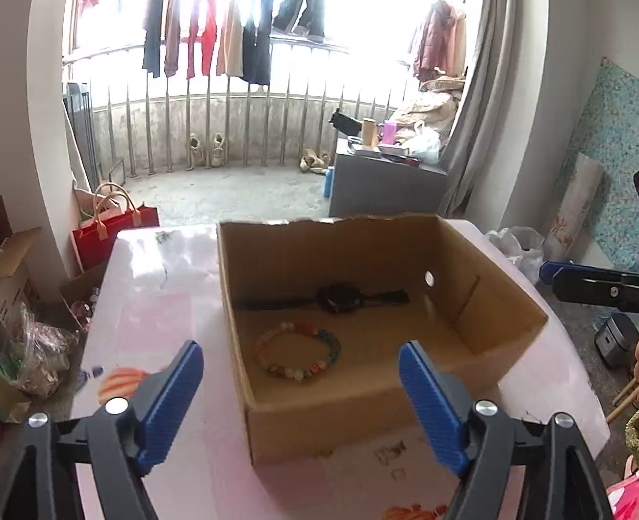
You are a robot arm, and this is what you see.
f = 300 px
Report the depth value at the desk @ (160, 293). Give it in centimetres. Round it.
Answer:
34 cm from the camera.
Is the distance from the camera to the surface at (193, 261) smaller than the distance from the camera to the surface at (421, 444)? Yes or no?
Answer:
no
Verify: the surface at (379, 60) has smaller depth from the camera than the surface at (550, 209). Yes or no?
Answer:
no
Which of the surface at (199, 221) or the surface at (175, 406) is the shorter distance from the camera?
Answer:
The surface at (175, 406), by the look of it.
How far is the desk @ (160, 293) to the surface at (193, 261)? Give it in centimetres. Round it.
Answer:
The distance is about 7 cm.
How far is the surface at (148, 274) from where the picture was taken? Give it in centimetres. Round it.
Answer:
Around 36 cm.
